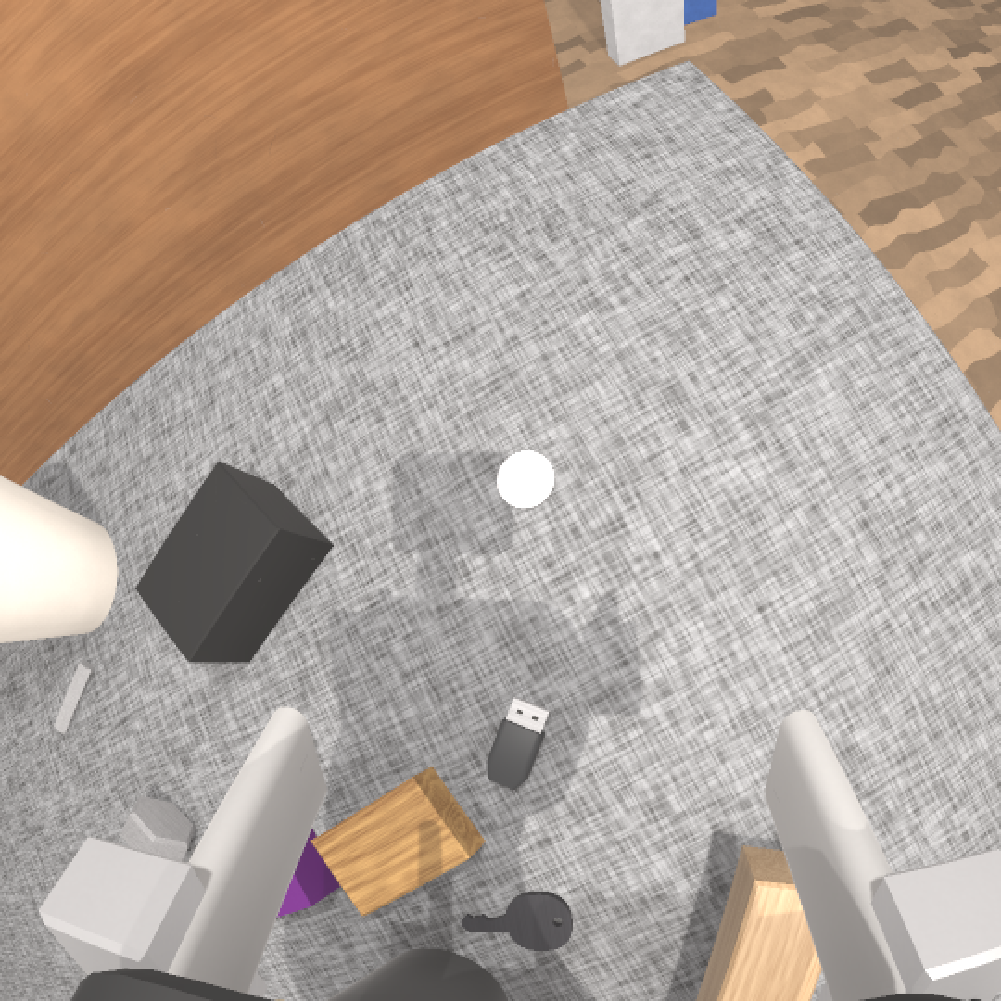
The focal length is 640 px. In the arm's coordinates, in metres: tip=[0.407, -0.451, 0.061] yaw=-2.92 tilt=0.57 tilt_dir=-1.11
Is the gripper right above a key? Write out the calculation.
Key: pixel (529, 922)
Going straight down, the gripper lands at: (612, 690)
Gap right in the picture: about -0.032 m
Gap up in the picture: about -0.095 m
Picture right, in the arm's axes = (cos(yaw), sin(yaw)) = (cos(-2.92), sin(-2.92)) = (-0.976, -0.220)
Picture up, in the arm's axes = (-sin(yaw), cos(yaw)) = (0.220, -0.976)
Move = gap right * picture right + gap up * picture up = -0.032 * (-0.976, -0.220) + (-0.095) * (0.220, -0.976) = (0.010, 0.100) m
New position = tip + move = (0.407, -0.451) + (0.010, 0.100) = (0.417, -0.351) m
Length of the move = sqrt(0.010^2 + 0.100^2) = 0.100 m
Lined up (within 0.02 m)? 0.100 >= 0.02, so no
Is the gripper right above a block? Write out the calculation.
Block: pixel (399, 842)
Going straight down, the gripper lands at: (612, 690)
Gap right in the picture: about -0.076 m
Gap up in the picture: about -0.060 m
Picture right, in the arm's axes = (cos(yaw), sin(yaw)) = (cos(-2.92), sin(-2.92)) = (-0.976, -0.220)
Picture up, in the arm's axes = (-sin(yaw), cos(yaw)) = (0.220, -0.976)
Move = gap right * picture right + gap up * picture up = -0.076 * (-0.976, -0.220) + (-0.060) * (0.220, -0.976) = (0.061, 0.075) m
New position = tip + move = (0.407, -0.451) + (0.061, 0.075) = (0.468, -0.376) m
Length of the move = sqrt(0.061^2 + 0.075^2) = 0.097 m
Lined up (within 0.02 m)? 0.097 >= 0.02, so no
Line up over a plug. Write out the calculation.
Plug: pixel (518, 744)
Going straight down, the gripper lands at: (612, 690)
Gap right in the picture: about -0.034 m
Gap up in the picture: about -0.020 m
Picture right, in the arm's axes = (cos(yaw), sin(yaw)) = (cos(-2.92), sin(-2.92)) = (-0.976, -0.220)
Picture up, in the arm's axes = (-sin(yaw), cos(yaw)) = (0.220, -0.976)
Move = gap right * picture right + gap up * picture up = -0.034 * (-0.976, -0.220) + (-0.020) * (0.220, -0.976) = (0.029, 0.027) m
New position = tip + move = (0.407, -0.451) + (0.029, 0.027) = (0.436, -0.424) m
Length of the move = sqrt(0.029^2 + 0.027^2) = 0.040 m
Lined up to begin with (within 0.02 m)? 0.040 >= 0.02, so no
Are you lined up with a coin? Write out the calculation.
Coin: pixel (525, 479)
Going straight down, the gripper lands at: (612, 690)
Gap right in the picture: about -0.033 m
Gap up in the picture: about 0.080 m
Picture right, in the arm's axes = (cos(yaw), sin(yaw)) = (cos(-2.92), sin(-2.92)) = (-0.976, -0.220)
Picture up, in the arm's axes = (-sin(yaw), cos(yaw)) = (0.220, -0.976)
Move = gap right * picture right + gap up * picture up = -0.033 * (-0.976, -0.220) + 0.080 * (0.220, -0.976) = (0.050, -0.071) m
New position = tip + move = (0.407, -0.451) + (0.050, -0.071) = (0.457, -0.522) m
Length of the move = sqrt(0.050^2 + (-0.071)^2) = 0.087 m
Lined up (within 0.02 m)? 0.087 >= 0.02, so no
